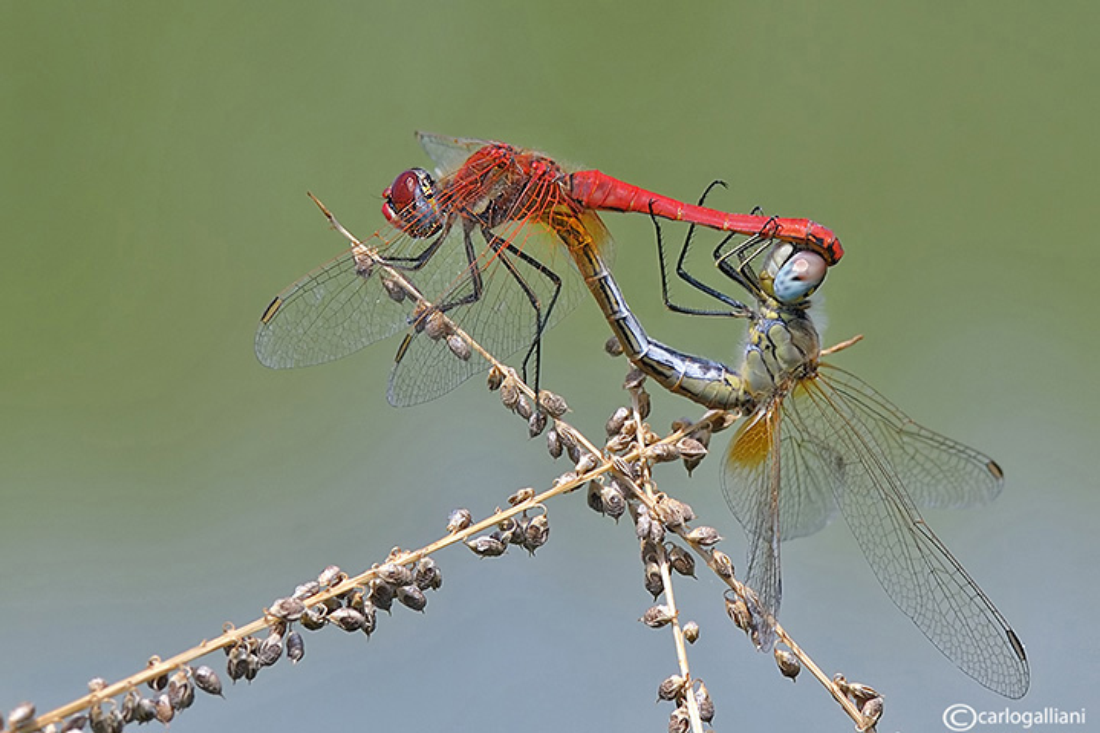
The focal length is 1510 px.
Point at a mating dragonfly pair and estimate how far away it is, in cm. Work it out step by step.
Pixel: (776, 372)
Edge pixels: (335, 225), (1027, 666)
Size in pixels = √((1027 - 335)² + (666 - 225)²) = 821 px
Actual size ≈ 6.3 cm
Depth = focal length · actual size / size in pixels = 1510 · 6.3 / 821 = 11.6 cm
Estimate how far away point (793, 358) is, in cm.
11.8
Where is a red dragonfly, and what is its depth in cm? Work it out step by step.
Pixel: (471, 257)
Edge pixels: (260, 326), (820, 225)
Size in pixels = √((820 - 260)² + (326 - 225)²) = 569 px
Actual size ≈ 4.4 cm
Depth = focal length · actual size / size in pixels = 1510 · 4.4 / 569 = 11.7 cm
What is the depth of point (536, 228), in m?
0.117
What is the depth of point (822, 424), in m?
0.118
